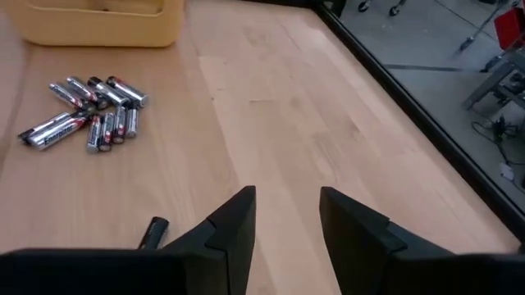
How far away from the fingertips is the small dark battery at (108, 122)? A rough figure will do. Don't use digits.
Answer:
twenty-two centimetres
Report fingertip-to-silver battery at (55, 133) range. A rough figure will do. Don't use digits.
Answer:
twenty-three centimetres
